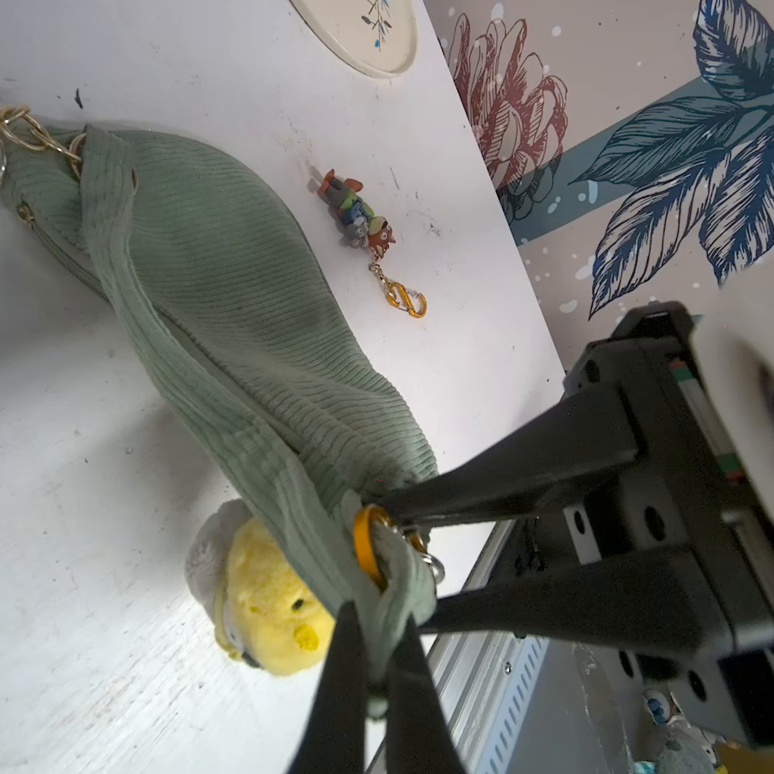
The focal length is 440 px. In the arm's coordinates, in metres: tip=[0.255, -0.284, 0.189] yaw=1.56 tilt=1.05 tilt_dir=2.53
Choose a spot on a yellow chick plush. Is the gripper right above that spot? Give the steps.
Yellow chick plush: at (278, 617)
Spot straight below the gripper: (126, 576)
Offset right in the picture ≈ 0.010 m
Offset up in the picture ≈ -0.005 m
Picture right, in the arm's axes = (cos(yaw), sin(yaw)) = (cos(1.56), sin(1.56)) = (0.011, 1.000)
Picture up, in the arm's axes = (-sin(yaw), cos(yaw)) = (-1.000, 0.011)
Move = offset right × picture right + offset up × picture up = 0.010 × (0.011, 1.000) + (-0.005) × (-1.000, 0.011) = (0.005, 0.010) m
New position = tip + move = (0.255, -0.284) + (0.005, 0.010) = (0.260, -0.274) m
Length of the move = √(0.005² + 0.010²) = 0.011 m
Lined up (within 0.02 m)? 0.011 < 0.02, so yes
